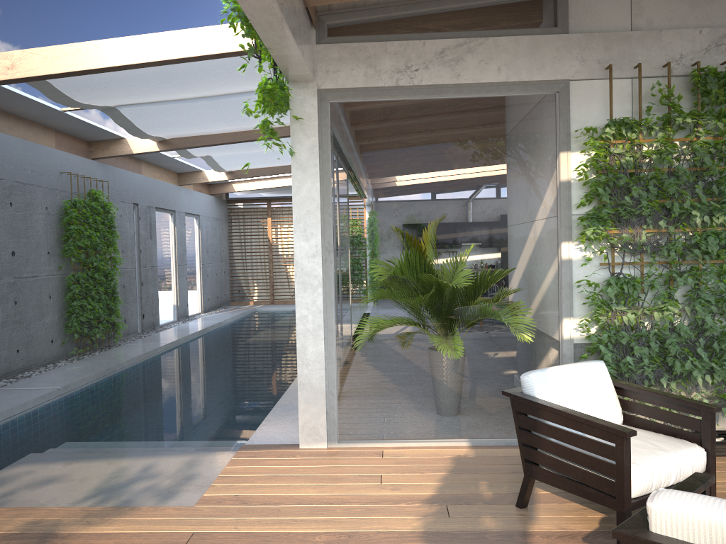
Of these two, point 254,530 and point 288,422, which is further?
point 288,422

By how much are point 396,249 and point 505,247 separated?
0.80 metres

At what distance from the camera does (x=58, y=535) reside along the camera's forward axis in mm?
3310

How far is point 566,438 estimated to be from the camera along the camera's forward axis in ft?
10.5

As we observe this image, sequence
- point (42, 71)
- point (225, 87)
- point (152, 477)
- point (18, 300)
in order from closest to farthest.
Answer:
point (152, 477) → point (42, 71) → point (225, 87) → point (18, 300)

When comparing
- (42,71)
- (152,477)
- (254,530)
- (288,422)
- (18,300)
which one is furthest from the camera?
(18,300)

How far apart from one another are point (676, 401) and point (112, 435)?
14.6 feet

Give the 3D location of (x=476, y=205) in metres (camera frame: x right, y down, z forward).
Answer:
(0.84, -0.49, 4.62)

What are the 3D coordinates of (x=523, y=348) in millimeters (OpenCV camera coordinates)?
(1185, 562, 4638)

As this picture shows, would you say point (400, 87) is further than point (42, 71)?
No

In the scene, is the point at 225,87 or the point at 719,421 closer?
the point at 719,421

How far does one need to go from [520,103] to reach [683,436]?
8.15 ft

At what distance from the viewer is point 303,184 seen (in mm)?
4619

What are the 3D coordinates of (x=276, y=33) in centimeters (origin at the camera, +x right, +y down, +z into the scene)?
(-49, -136, 358)

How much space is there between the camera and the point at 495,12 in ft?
15.0

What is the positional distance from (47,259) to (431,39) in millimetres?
6632

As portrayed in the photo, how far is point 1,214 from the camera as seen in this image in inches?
306

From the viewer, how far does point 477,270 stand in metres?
4.63

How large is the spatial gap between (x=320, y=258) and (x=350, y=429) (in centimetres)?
130

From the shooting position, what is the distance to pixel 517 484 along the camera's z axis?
152 inches

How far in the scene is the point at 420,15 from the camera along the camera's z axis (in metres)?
4.59

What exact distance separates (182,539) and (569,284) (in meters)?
3.06

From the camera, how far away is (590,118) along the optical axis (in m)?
4.54
